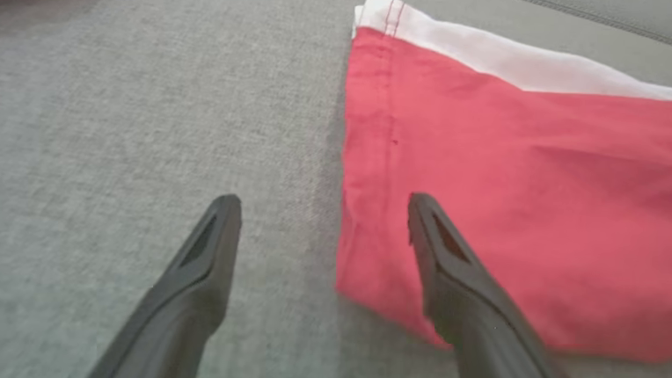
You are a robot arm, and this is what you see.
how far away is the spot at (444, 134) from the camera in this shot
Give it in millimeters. 159 mm
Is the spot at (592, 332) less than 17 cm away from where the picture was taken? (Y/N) Y
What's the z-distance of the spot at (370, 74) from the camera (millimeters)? 177 mm
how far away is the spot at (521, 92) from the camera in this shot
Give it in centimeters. 18.5 cm
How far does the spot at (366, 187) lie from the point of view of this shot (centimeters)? 13.0 cm
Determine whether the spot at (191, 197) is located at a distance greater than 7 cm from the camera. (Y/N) Y
